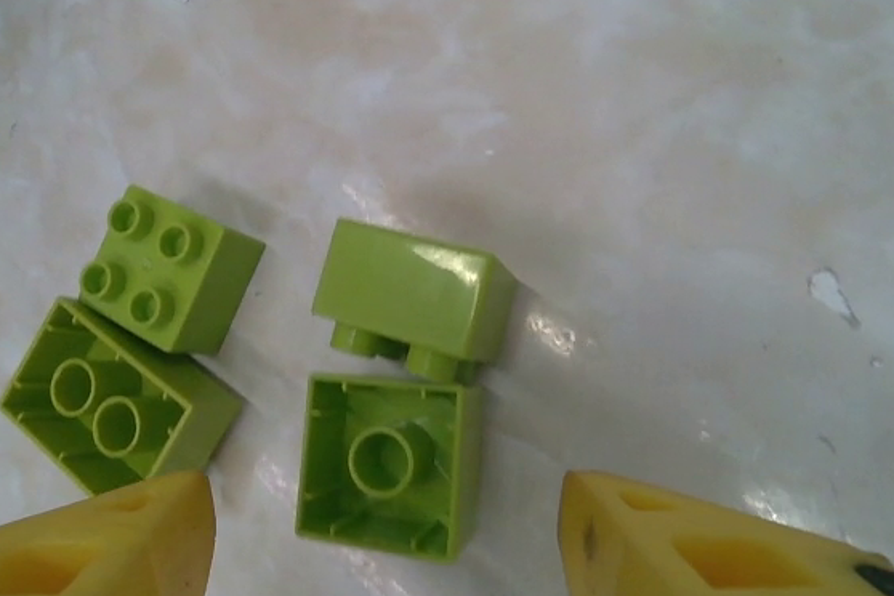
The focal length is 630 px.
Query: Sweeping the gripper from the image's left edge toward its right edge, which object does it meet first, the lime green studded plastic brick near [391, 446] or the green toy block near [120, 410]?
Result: the green toy block
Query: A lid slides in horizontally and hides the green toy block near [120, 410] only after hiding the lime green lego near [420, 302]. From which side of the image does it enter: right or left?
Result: right
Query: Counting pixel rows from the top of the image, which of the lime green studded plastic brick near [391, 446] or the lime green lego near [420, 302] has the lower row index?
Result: the lime green lego
